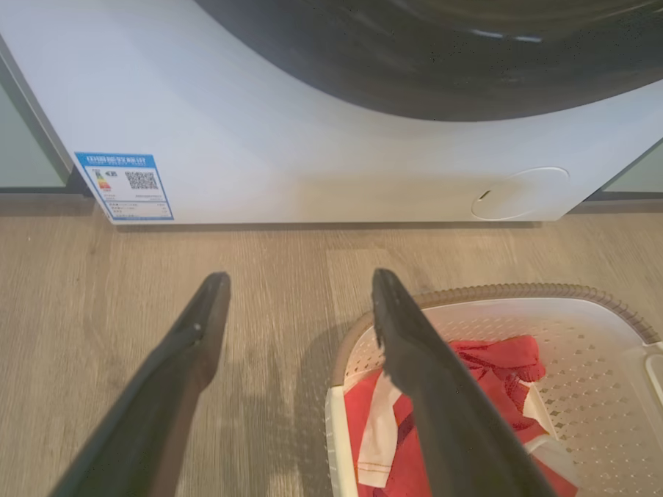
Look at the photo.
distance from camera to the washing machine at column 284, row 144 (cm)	31
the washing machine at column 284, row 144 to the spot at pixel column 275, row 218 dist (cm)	13
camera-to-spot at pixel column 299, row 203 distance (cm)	40
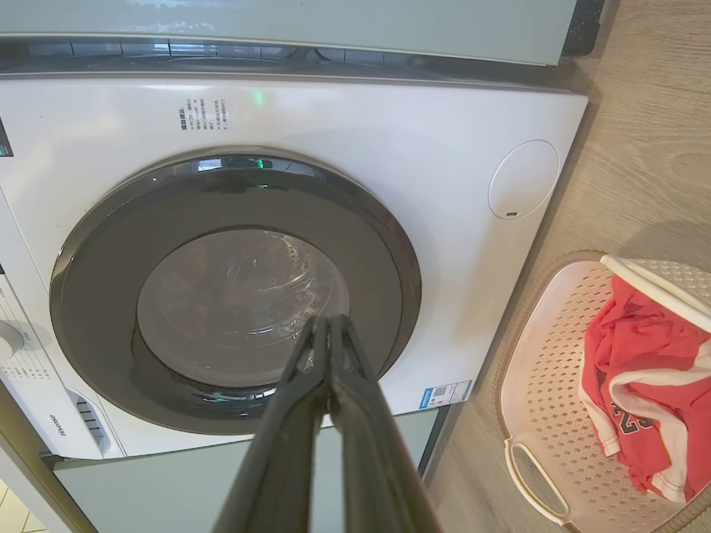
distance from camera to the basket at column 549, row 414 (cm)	51
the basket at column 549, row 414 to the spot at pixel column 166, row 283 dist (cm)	54
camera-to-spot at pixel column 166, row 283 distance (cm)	47
